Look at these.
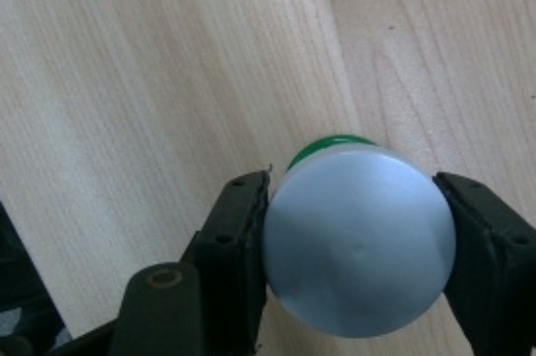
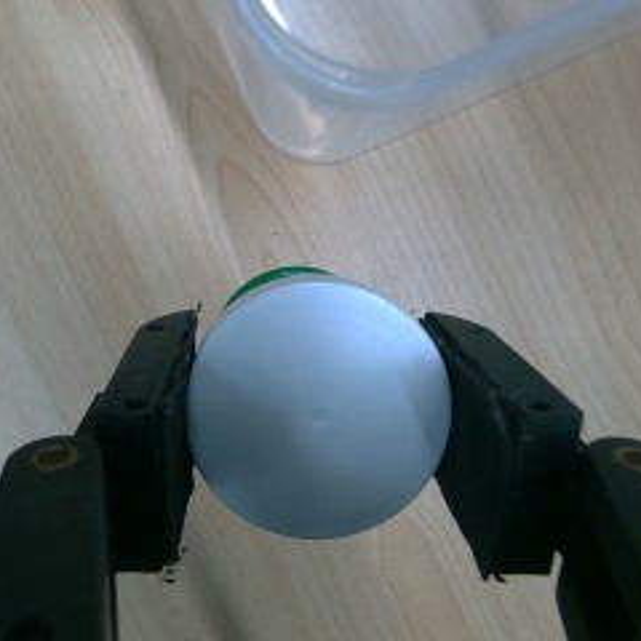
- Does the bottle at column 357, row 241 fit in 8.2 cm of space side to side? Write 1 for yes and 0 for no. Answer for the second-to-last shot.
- 1
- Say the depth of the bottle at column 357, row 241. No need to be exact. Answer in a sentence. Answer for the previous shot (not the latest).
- The distance between the camera and the bottle at column 357, row 241 comes out to 8 cm.
